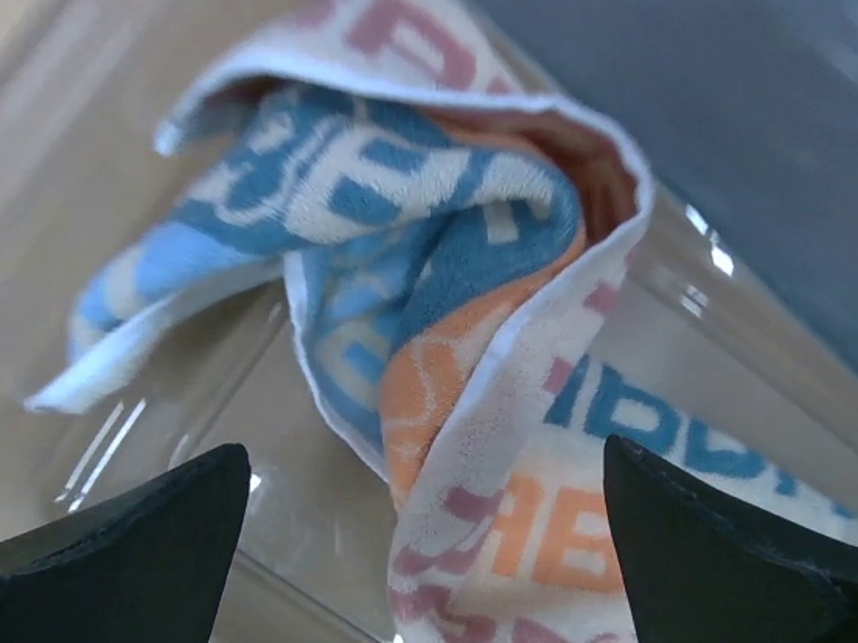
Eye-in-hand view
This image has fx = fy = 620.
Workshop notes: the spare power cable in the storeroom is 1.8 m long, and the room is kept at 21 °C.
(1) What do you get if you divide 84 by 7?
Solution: 12
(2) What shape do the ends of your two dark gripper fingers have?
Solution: They taper to rounded tips.
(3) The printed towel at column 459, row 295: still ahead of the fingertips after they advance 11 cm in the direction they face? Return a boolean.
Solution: false
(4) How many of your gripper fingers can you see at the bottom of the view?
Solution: You can see two gripper fingers.
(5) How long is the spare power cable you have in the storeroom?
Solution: 1.8 m
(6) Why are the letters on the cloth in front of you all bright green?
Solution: They aren't green; the cloth's printing is in blue, orange and pinkish red.
